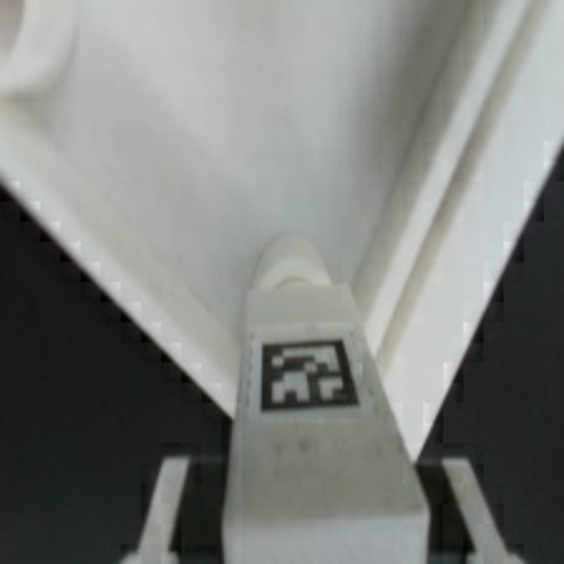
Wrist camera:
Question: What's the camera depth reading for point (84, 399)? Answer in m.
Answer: 0.169

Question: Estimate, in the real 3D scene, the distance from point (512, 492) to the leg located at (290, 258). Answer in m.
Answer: 0.120

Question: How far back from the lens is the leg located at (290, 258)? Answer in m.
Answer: 0.144

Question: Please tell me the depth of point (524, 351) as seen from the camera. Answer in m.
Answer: 0.171

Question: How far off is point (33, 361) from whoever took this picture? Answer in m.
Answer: 0.166

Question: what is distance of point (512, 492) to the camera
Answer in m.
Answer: 0.179

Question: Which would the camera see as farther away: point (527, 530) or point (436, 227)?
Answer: point (527, 530)

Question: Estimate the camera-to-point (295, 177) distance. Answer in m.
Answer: 0.160

